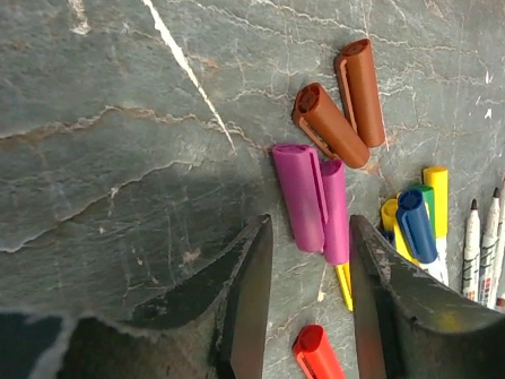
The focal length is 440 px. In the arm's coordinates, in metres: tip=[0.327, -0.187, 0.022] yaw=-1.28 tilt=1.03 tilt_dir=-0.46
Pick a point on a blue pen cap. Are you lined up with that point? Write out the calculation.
Blue pen cap: pixel (411, 214)
Going straight down, the gripper lands at: (300, 222)
Offset right in the picture: about 0.057 m
Offset up in the picture: about -0.009 m
Picture right, in the arm's axes = (cos(yaw), sin(yaw)) = (cos(-1.28), sin(-1.28)) = (0.287, -0.958)
Picture up, in the arm's axes = (-sin(yaw), cos(yaw)) = (0.958, 0.287)
Move = offset right * picture right + offset up * picture up = 0.057 * (0.287, -0.958) + (-0.009) * (0.958, 0.287) = (0.008, -0.057) m
Target = tip + move = (0.327, -0.187) + (0.008, -0.057) = (0.335, -0.244) m
Distance to move = sqrt(0.008^2 + (-0.057)^2) = 0.058 m
Lined up (within 0.02 m)? 0.058 >= 0.02, so no
